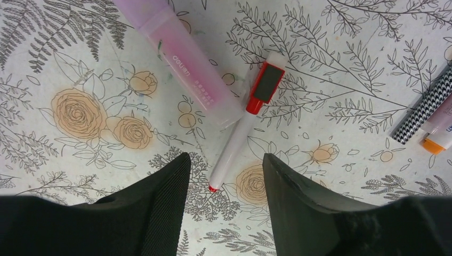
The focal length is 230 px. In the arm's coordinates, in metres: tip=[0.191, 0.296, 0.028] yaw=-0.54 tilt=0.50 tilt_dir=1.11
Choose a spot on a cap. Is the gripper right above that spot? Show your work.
Cap: at (430, 146)
Spot straight below the gripper: (228, 144)
Gap right in the image ≈ 0.142 m
Gap up in the image ≈ 0.002 m
Image right, in the arm's axes = (cos(yaw), sin(yaw)) = (cos(-0.54), sin(-0.54)) = (0.858, -0.514)
Image up, in the arm's axes = (-sin(yaw), cos(yaw)) = (0.514, 0.858)
Move = gap right · image right + gap up · image up = 0.142 · (0.858, -0.514) + 0.002 · (0.514, 0.858) = (0.123, -0.071) m
New position = tip + move = (0.191, 0.296) + (0.123, -0.071) = (0.314, 0.225) m
Length of the move = √(0.123² + (-0.071)²) = 0.142 m
Lined up (within 0.02 m)? 0.142 ≥ 0.02, so no
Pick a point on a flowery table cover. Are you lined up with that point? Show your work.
Flowery table cover: at (101, 117)
Spot straight below the gripper: (228, 144)
Gap right in the image ≈ -0.093 m
Gap up in the image ≈ 0.021 m
Image right, in the arm's axes = (cos(yaw), sin(yaw)) = (cos(-0.54), sin(-0.54)) = (0.858, -0.514)
Image up, in the arm's axes = (-sin(yaw), cos(yaw)) = (0.514, 0.858)
Move = gap right · image right + gap up · image up = -0.093 · (0.858, -0.514) + 0.021 · (0.514, 0.858) = (-0.069, 0.066) m
New position = tip + move = (0.191, 0.296) + (-0.069, 0.066) = (0.122, 0.362) m
Length of the move = √((-0.069)² + 0.066²) = 0.095 m
Lined up (within 0.02 m)? 0.095 ≥ 0.02, so no
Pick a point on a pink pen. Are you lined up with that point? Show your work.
Pink pen: at (153, 18)
Spot straight below the gripper: (228, 144)
Gap right in the image ≈ -0.040 m
Gap up in the image ≈ 0.084 m
Image right, in the arm's axes = (cos(yaw), sin(yaw)) = (cos(-0.54), sin(-0.54)) = (0.858, -0.514)
Image up, in the arm's axes = (-sin(yaw), cos(yaw)) = (0.514, 0.858)
Move = gap right · image right + gap up · image up = -0.040 · (0.858, -0.514) + 0.084 · (0.514, 0.858) = (0.009, 0.093) m
New position = tip + move = (0.191, 0.296) + (0.009, 0.093) = (0.200, 0.389) m
Length of the move = √(0.009² + 0.093²) = 0.093 m
Lined up (within 0.02 m)? 0.093 ≥ 0.02, so no
